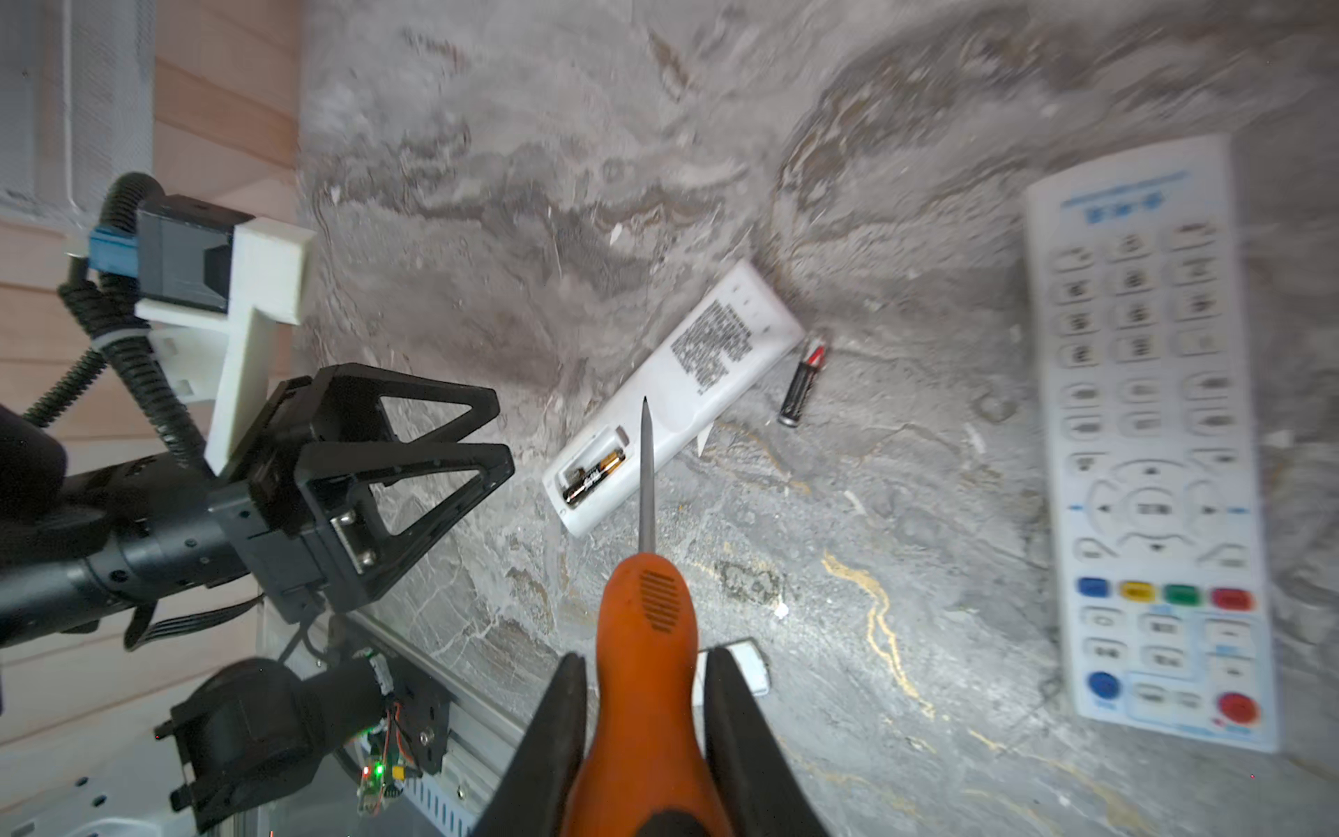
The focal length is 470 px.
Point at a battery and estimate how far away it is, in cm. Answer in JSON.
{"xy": [816, 350], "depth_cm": 22.6}
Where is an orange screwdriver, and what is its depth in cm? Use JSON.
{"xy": [644, 782], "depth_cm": 6.3}
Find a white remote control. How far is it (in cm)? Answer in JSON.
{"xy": [1132, 228], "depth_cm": 15.3}
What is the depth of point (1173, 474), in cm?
15.1
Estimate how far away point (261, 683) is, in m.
0.359
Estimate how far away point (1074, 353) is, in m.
0.162
